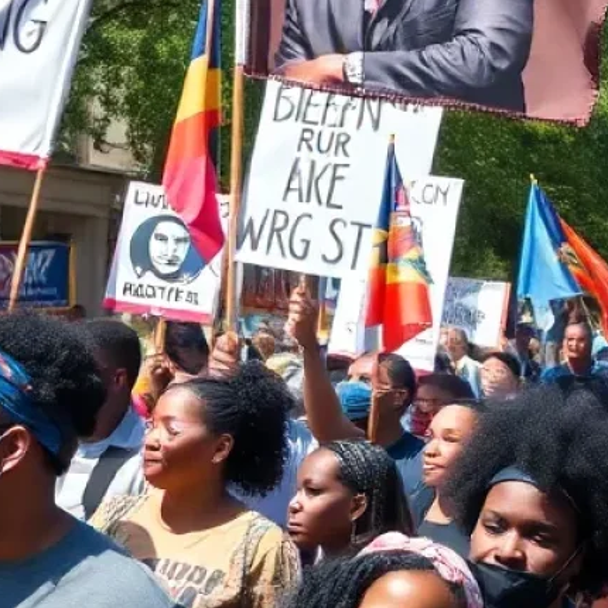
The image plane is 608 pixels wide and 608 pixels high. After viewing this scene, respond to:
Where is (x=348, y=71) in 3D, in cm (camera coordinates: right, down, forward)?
(18, -95, 951)

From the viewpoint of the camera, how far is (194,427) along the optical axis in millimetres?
5675

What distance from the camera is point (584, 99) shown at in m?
9.85

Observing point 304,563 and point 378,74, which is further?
point 378,74

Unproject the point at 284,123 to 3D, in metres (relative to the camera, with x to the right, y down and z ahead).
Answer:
(-0.10, -0.95, 12.20)

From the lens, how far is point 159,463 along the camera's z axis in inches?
223

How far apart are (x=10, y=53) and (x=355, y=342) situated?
5.22m

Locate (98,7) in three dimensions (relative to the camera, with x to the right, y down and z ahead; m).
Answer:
(-3.15, -4.55, 35.81)

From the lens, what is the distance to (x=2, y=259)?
18.0 metres

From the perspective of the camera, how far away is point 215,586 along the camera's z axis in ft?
17.4

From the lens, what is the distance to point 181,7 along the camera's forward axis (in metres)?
35.8

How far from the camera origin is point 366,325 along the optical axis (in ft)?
35.9

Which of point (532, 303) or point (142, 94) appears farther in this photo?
point (142, 94)

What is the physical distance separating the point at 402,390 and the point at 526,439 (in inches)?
178

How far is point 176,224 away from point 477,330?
278 inches

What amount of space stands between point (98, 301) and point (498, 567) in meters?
42.6

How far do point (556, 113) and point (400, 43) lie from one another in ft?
2.38

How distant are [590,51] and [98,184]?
118 feet

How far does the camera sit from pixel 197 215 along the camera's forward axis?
393 inches

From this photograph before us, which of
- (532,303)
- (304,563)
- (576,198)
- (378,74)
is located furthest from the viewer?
(576,198)

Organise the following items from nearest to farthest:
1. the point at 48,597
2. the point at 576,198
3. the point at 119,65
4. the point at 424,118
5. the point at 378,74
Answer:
the point at 48,597
the point at 378,74
the point at 424,118
the point at 119,65
the point at 576,198

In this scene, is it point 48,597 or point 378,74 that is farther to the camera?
point 378,74

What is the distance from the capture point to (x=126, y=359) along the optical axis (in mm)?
7569
